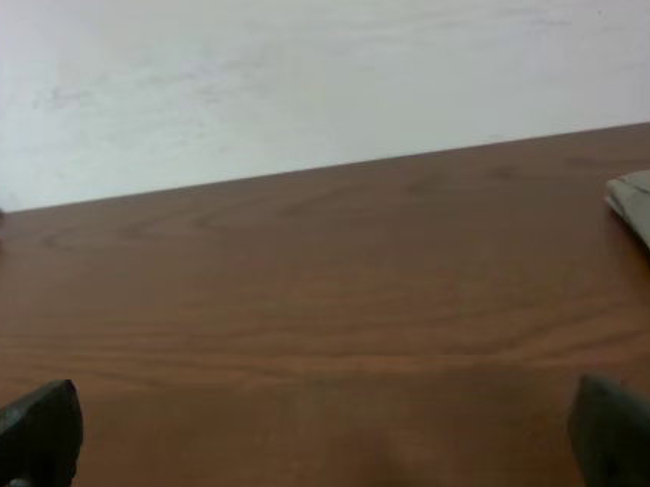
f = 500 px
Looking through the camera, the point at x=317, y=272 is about 432 mm away.
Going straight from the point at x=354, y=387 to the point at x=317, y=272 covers 136 mm.
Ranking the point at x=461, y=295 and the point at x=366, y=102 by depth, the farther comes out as the point at x=366, y=102.
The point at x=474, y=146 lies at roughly 587 mm from the camera.
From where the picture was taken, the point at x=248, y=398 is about 326 mm away.
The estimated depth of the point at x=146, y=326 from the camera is 414 mm.
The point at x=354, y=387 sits 316 mm from the camera.
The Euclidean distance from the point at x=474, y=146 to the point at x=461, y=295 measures 276 mm.
